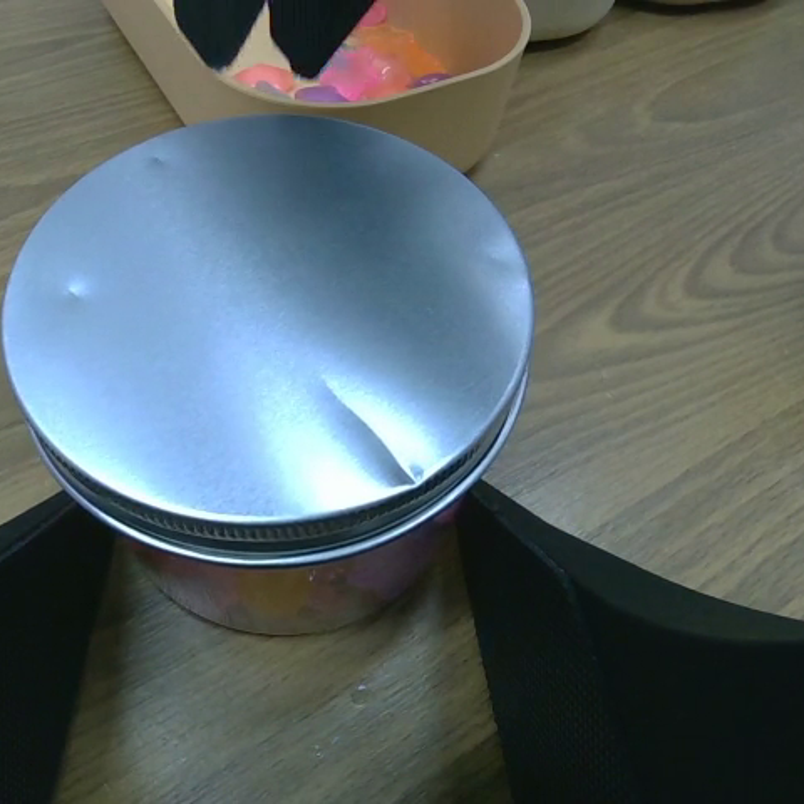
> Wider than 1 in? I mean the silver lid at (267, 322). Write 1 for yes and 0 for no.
1
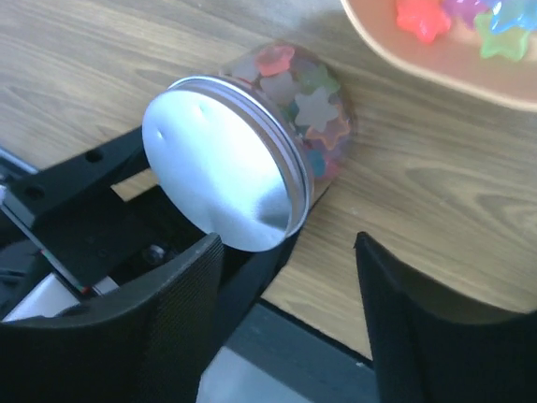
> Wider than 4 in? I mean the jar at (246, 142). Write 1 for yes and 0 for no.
0
